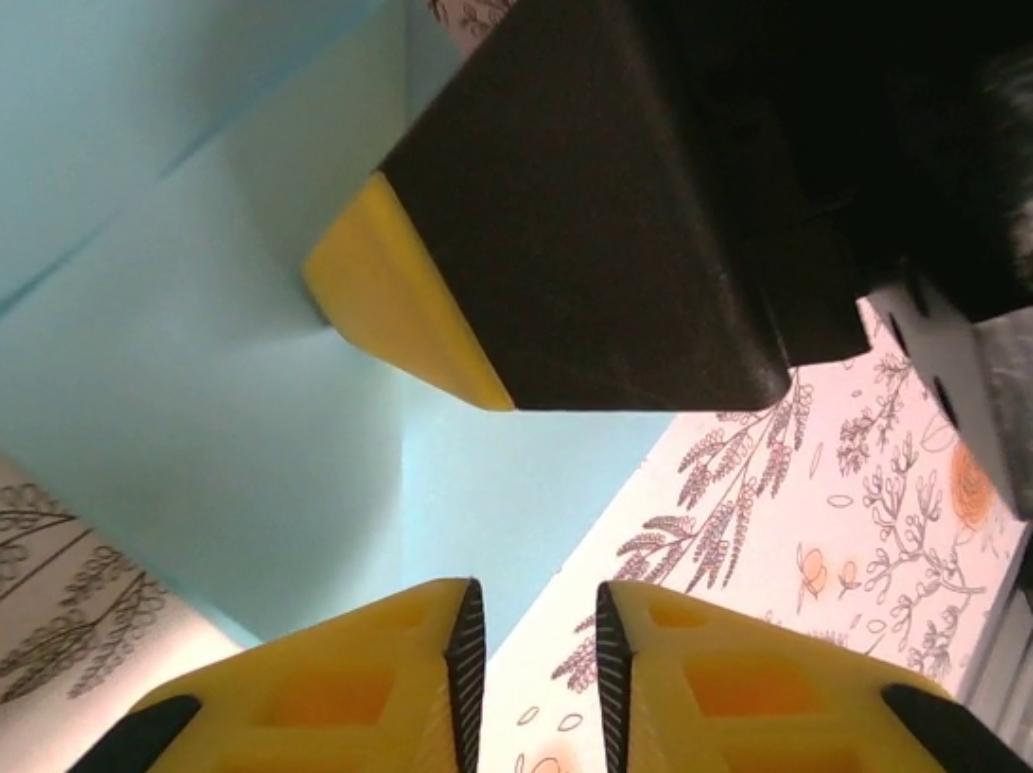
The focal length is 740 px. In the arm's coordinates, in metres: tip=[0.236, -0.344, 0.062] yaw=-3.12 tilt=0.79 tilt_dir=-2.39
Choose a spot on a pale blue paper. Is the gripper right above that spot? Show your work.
Pale blue paper: at (97, 29)
Going straight down, the gripper lands at: (388, 550)
Error right in the image: about -0.046 m
Error up in the image: about 0.080 m
Image right, in the arm's axes = (cos(yaw), sin(yaw)) = (cos(-3.12), sin(-3.12)) = (-1.000, -0.022)
Image up, in the arm's axes = (-sin(yaw), cos(yaw)) = (0.022, -1.000)
Move = error right * image right + error up * image up = -0.046 * (-1.000, -0.022) + 0.080 * (0.022, -1.000) = (0.048, -0.079) m
New position = tip + move = (0.236, -0.344) + (0.048, -0.079) = (0.284, -0.423) m
Distance to move = sqrt(0.048^2 + (-0.079)^2) = 0.092 m
Lined up (within 0.02 m)? 0.092 >= 0.02, so no
